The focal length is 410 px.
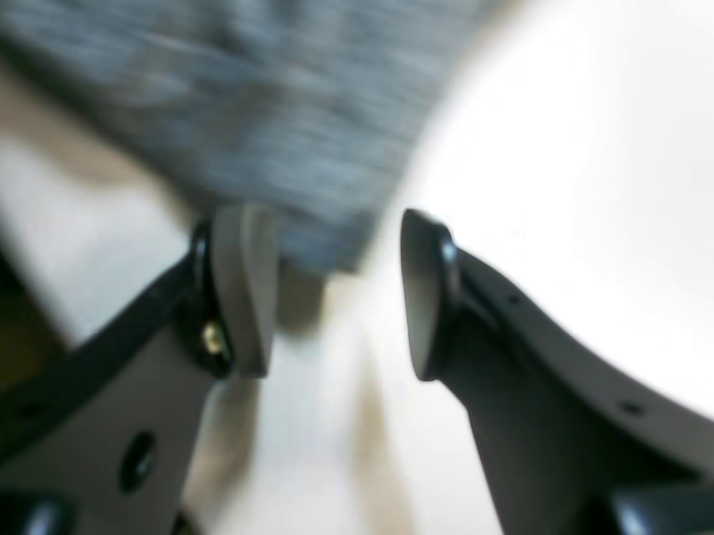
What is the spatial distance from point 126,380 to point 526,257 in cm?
13.4

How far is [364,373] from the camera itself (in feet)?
0.47

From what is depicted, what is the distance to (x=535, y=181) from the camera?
15.6 centimetres

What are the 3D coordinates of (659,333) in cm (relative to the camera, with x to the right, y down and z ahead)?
(10.6, 2.3, 14.8)

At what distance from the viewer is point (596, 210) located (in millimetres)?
154

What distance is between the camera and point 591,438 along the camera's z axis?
0.175 feet

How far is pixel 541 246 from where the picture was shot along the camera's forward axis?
0.499ft

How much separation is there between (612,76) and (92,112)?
201mm

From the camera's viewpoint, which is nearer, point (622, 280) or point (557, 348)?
point (557, 348)

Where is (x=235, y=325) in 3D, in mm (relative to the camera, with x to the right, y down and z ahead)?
(-26, 12, 85)

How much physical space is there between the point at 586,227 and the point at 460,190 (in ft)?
0.16

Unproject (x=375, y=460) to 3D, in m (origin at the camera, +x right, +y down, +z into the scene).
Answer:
(0.006, 0.066, 0.140)

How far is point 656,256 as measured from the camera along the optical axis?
0.15 metres

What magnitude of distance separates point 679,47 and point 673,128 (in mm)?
34

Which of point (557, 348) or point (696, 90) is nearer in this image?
point (557, 348)

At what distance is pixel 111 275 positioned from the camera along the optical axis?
151 millimetres

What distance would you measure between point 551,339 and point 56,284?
168mm

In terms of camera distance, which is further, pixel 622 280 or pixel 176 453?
pixel 622 280

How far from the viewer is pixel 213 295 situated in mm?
85

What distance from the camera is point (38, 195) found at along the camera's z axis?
6.09 inches

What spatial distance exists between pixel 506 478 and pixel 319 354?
81 millimetres
